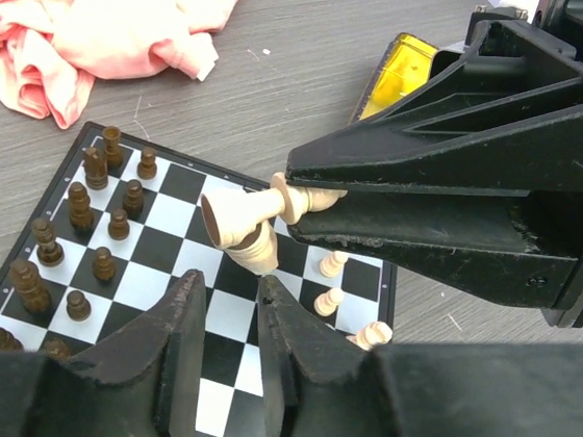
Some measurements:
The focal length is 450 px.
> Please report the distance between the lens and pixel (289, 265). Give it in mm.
351 millimetres from the camera.
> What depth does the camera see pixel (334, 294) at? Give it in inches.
I'd say 12.7 inches.
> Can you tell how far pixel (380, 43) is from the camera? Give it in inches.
I'd say 22.1 inches.
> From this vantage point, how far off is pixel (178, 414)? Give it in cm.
It's roughly 9.4 centimetres from the lens.
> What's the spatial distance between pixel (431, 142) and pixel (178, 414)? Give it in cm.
The distance is about 9.6 centimetres.
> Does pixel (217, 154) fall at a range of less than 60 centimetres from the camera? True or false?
True
